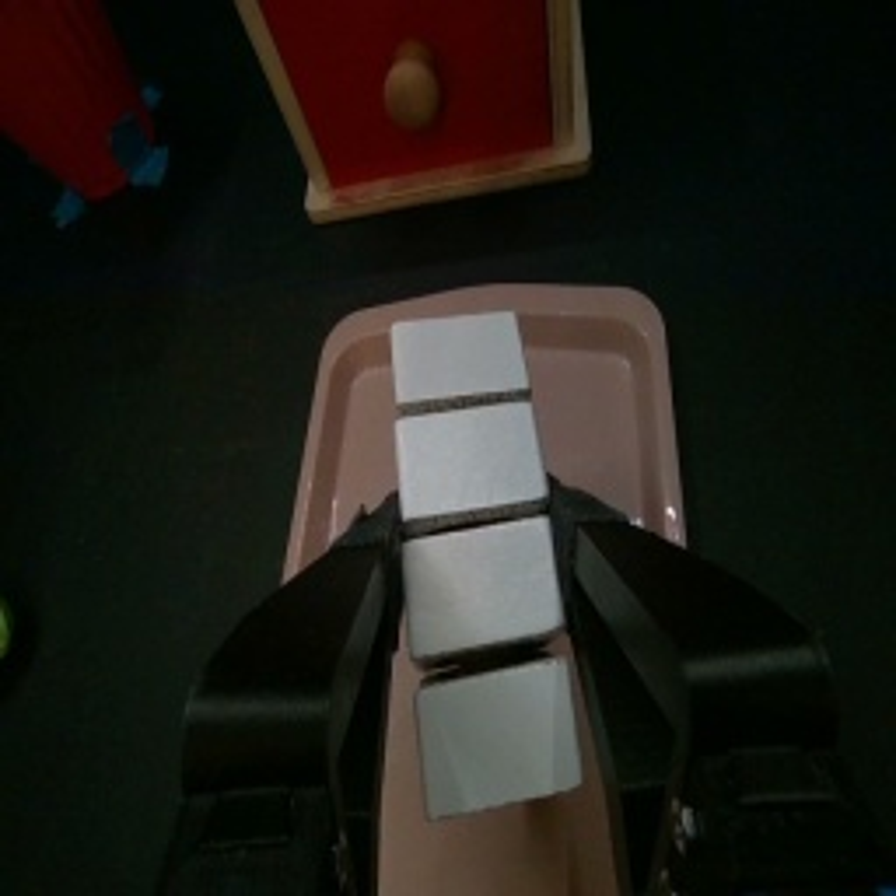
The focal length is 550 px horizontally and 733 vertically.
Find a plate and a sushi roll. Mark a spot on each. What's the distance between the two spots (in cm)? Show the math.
Plate: pixel (624, 425), depth ≈ 22.0 cm
Sushi roll: pixel (467, 460), depth ≈ 13.2 cm
Difference in the image plane ≈ 6.6 cm
Depth difference = 22.0 - 13.2 = 8.8 cm
Distance = sqrt(difference in the image plane^2 + depth difference^2) = sqrt(6.6^2 + 8.8^2) = 11.0 cm
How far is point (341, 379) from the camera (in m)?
0.245
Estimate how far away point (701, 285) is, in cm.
23.6
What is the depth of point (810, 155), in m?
0.247
